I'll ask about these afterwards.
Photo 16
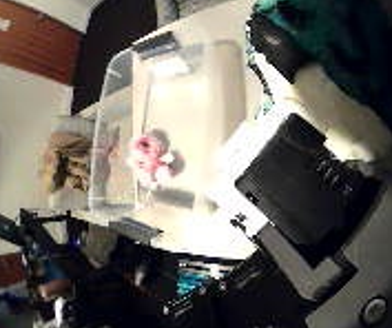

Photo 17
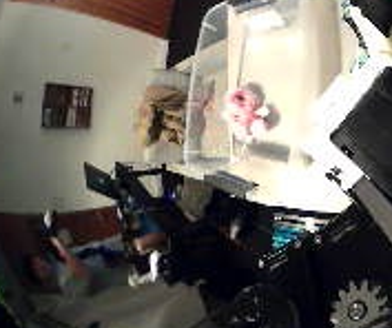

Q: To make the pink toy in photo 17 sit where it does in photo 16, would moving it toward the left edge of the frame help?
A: Yes.
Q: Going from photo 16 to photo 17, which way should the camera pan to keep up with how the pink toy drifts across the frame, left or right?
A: Right.
